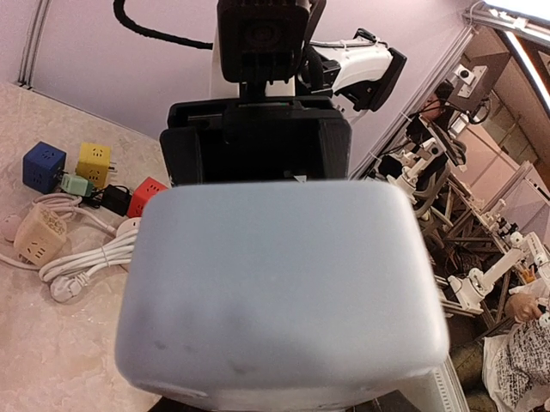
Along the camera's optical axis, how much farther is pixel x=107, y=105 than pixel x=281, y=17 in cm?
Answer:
59.0
